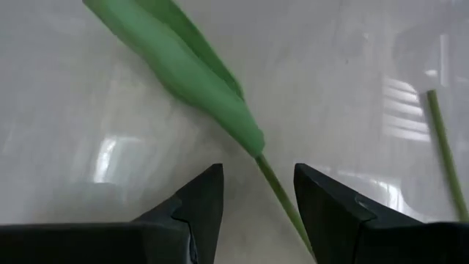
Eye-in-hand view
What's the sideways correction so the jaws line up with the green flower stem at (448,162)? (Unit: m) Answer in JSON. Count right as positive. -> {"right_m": 0.133}
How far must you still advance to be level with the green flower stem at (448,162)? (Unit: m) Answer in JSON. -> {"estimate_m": 0.047}
